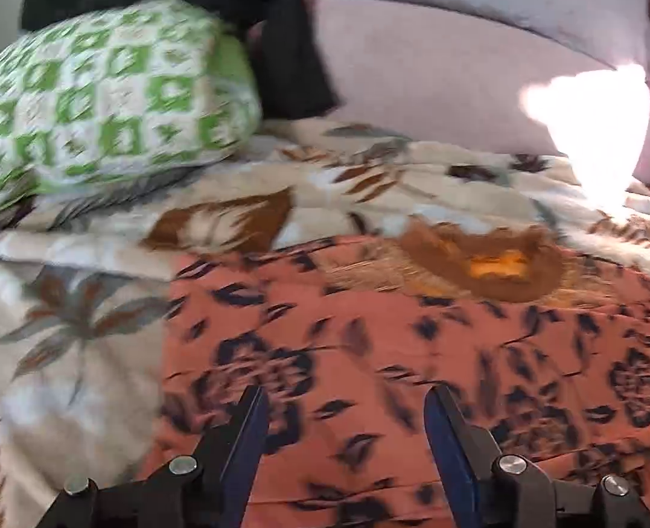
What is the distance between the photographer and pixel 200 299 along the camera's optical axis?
231mm

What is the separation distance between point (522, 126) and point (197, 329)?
18.55 inches

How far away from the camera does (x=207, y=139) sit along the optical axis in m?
0.329

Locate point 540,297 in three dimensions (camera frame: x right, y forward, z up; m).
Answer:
(0.176, 0.265, -0.025)

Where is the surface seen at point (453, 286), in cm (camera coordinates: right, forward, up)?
(9.8, 26.9, -1.6)

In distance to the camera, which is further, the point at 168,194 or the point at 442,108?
the point at 442,108

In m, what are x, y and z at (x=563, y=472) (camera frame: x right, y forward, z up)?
(0.139, 0.157, -0.119)

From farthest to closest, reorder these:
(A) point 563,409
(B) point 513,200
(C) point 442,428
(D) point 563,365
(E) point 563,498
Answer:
(B) point 513,200, (D) point 563,365, (A) point 563,409, (C) point 442,428, (E) point 563,498

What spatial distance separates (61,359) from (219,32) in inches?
15.09

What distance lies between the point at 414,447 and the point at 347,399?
0.146ft

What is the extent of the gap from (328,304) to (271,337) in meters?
0.044

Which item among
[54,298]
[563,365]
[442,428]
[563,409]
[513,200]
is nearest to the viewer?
[442,428]

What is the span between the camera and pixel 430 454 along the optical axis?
165mm

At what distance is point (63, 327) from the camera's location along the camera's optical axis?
0.735 ft

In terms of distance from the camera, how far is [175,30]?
29.2 cm

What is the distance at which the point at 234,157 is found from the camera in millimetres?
395

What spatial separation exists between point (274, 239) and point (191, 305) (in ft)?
0.317

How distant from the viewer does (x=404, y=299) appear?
24.7 centimetres

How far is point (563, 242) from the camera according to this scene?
32.9cm

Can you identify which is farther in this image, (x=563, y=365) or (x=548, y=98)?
(x=548, y=98)

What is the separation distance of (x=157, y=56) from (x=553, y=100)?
1.623ft

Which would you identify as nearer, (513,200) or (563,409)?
(563,409)

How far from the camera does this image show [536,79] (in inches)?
16.13
